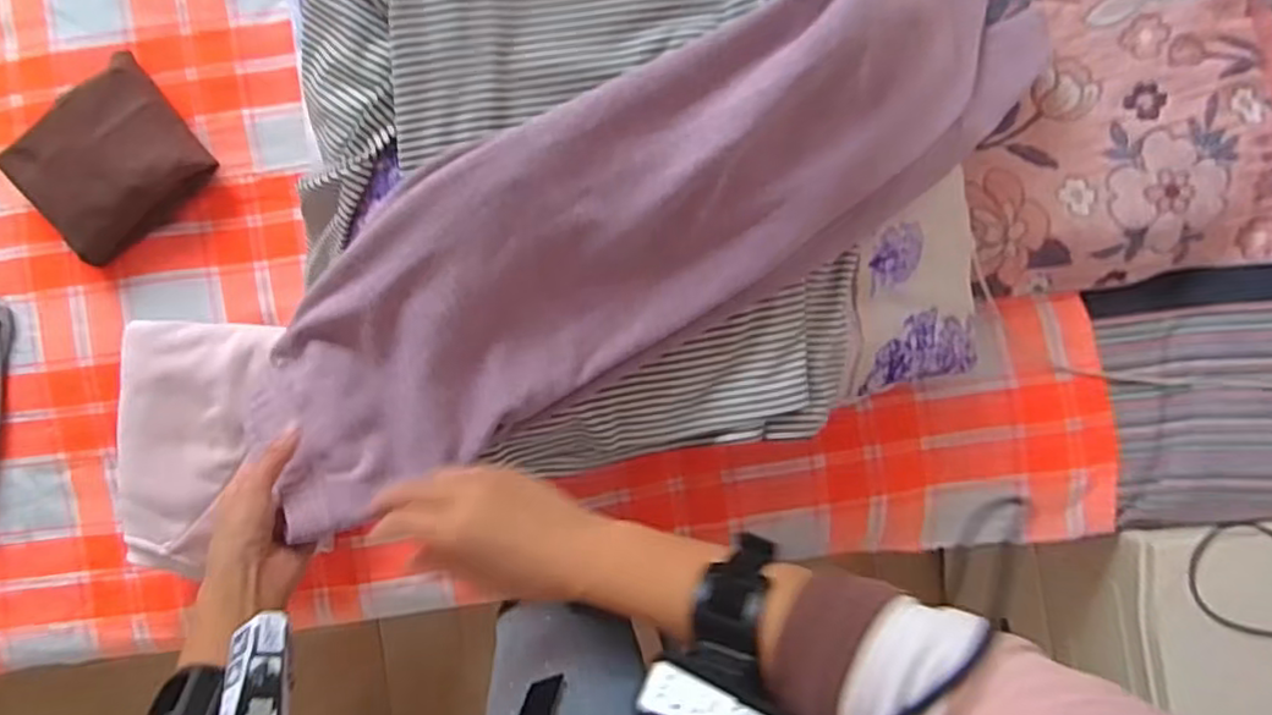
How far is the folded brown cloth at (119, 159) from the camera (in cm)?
77.4
